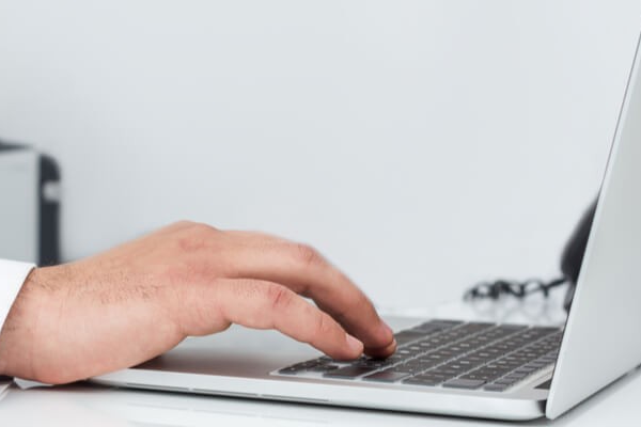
what depth is the laptop keyboard at
[cm] Leave out the unit.

90.1

